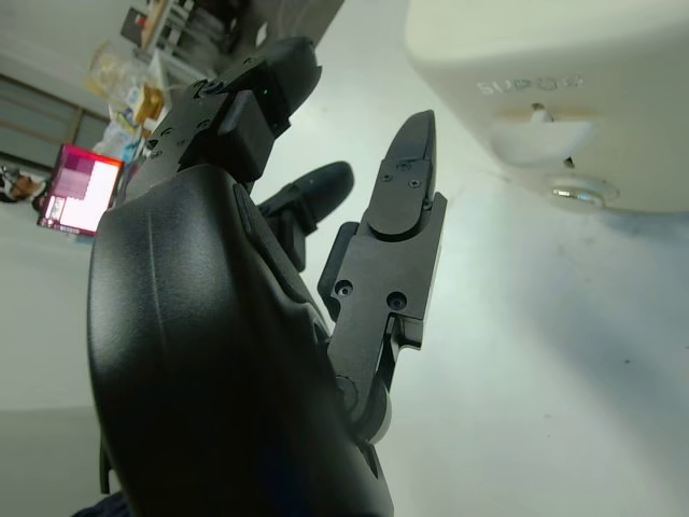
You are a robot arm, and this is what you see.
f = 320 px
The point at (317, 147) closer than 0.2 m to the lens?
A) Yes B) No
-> B
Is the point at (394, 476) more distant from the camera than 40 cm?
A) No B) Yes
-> A
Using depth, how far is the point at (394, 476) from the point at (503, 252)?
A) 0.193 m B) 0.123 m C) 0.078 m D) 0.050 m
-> A
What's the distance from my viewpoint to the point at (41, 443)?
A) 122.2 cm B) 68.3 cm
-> A
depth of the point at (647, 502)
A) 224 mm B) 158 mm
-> B
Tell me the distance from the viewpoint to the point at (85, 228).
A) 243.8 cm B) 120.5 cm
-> B
